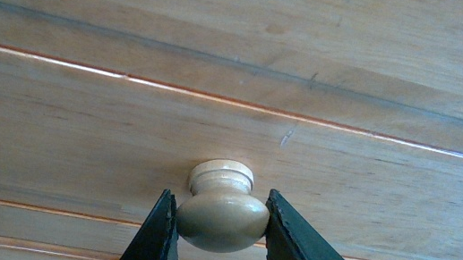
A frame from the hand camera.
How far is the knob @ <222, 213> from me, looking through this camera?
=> roughly 3.4 in
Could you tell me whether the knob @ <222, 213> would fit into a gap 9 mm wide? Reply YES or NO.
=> NO
